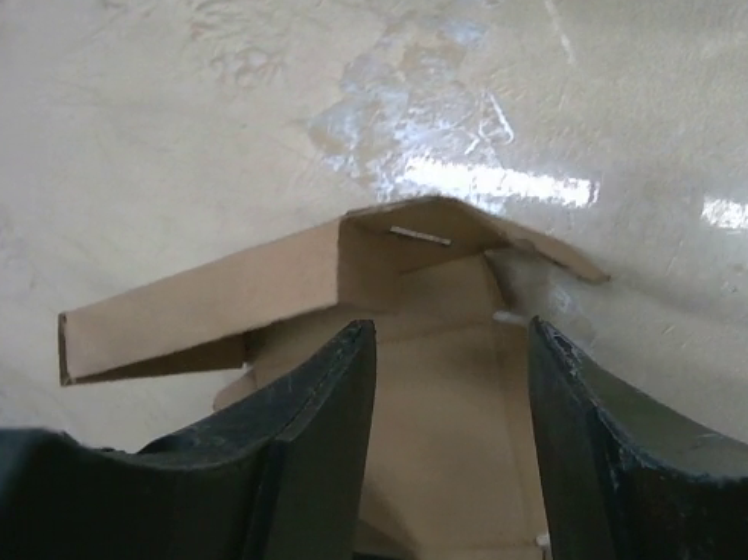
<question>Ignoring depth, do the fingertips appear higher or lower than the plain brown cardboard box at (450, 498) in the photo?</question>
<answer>Higher.</answer>
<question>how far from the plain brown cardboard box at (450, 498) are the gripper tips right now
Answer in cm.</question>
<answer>Around 11 cm.</answer>
